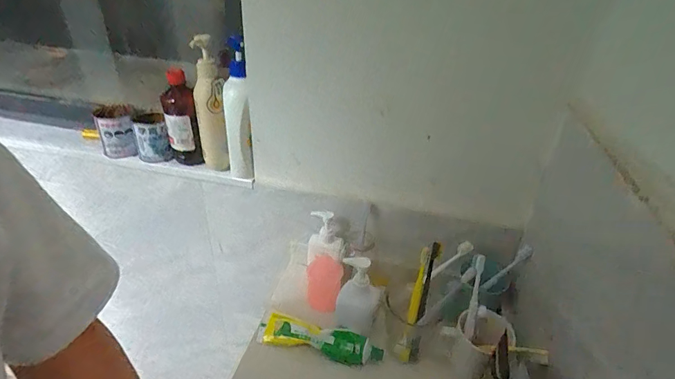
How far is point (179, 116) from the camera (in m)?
0.702
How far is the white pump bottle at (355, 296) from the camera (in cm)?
60.6
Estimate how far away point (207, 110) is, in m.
0.669
